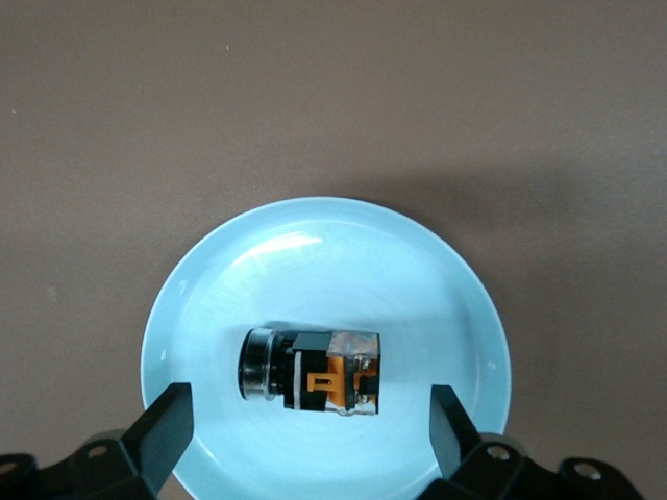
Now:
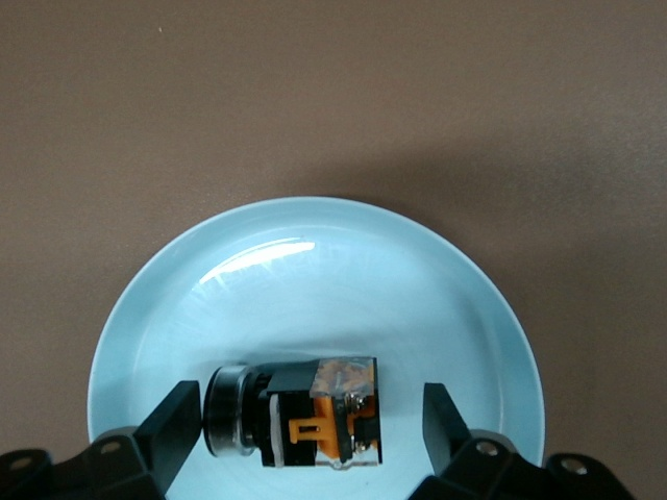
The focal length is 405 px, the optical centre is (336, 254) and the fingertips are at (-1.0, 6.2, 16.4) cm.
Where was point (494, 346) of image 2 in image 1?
[476, 334]
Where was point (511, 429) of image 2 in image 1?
[483, 402]
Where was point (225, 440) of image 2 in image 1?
[255, 386]
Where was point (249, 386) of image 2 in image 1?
[277, 345]
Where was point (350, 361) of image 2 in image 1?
[358, 334]
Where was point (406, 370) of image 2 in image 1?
[403, 346]
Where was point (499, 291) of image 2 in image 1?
[486, 290]
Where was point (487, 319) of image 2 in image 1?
[473, 311]
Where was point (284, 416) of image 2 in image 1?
[304, 370]
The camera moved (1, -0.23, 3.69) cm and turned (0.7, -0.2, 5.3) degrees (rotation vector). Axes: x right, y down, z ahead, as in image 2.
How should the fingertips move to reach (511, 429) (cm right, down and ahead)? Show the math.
In image 1: (483, 402)
Lens distortion: small
Corrected for the turn = (483, 402) rotated by (-0.7, 0.2, -5.3) degrees = (499, 393)
Shift in y = 393 - 429 = -36 px
Pixels from centre = 393 - 254 = 139 px
Depth = (focal length · move down - pixels from centre · move ahead) / shift = (405 · (-0.23) - 139 · 3.69) / (-36) = (-93.15 - 512.91) / (-36) = -606.06 / (-36) = 16.8 cm
Right of the camera = (x - centre x) · depth / focal length = (511 - 336) · 16.8 / 405 = 7.3 cm
Down from the camera = (y - centre y) · depth / focal length = (429 - 254) · 16.8 / 405 = 7.3 cm
Offset = (right, down, depth) - fingertips = (7.3, 7.3, 16.8) - (-1.0, 6.2, 16.4) = (8.3, 1.1, 0.4) cm
Between the fingers? no
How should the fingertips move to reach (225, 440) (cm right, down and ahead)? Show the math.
In image 1: (255, 386)
Lens distortion: small
Corrected for the turn = (255, 386) rotated by (-0.7, 0.2, -5.3) degrees = (269, 398)
Shift in x = 269 - 225 = 44 px
Pixels from centre = 269 - 336 = -67 px
Depth = (focal length · move right - pixels from centre · move ahead) / shift = (405 · 1 - (-67) · 3.69) / 44 = (405 - (-247.23)) / 44 = 652.23 / 44 = 14.8 cm
Right of the camera = (x - centre x) · depth / focal length = (225 - 336) · 14.8 / 405 = -4.1 cm
Down from the camera = (y - centre y) · depth / focal length = (440 - 254) · 14.8 / 405 = 6.8 cm
Offset = (right, down, depth) - fingertips = (-4.1, 6.8, 14.8) - (-1.0, 6.2, 16.4) = (-3.1, 0.6, -1.6) cm
Between the fingers? maybe
